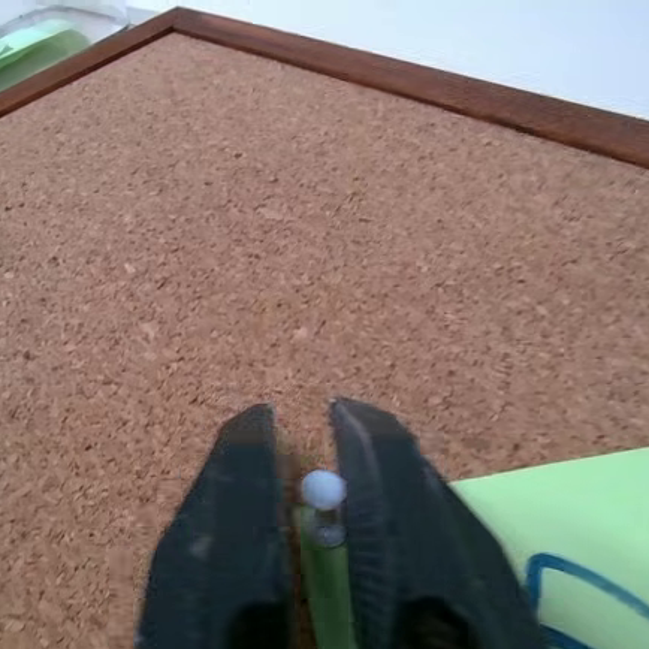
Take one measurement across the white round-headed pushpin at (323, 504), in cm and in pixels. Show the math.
Real size ≈ 1.2 cm
Opposite edges: (323, 470), (323, 545)
Apparent size = 545 − 470 = 75 px
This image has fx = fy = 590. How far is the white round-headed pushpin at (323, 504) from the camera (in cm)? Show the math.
Depth = focal length × real size ÷ apparent size = 590 × 1.2 ÷ 75 = 9.4 cm
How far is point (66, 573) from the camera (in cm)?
10.1
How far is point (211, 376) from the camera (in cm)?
12.5
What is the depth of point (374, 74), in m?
0.203
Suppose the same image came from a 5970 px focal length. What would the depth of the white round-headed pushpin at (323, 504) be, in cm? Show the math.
Depth = focal length × real size ÷ apparent size = 5970 × 1.2 ÷ 75 = 95.5 cm
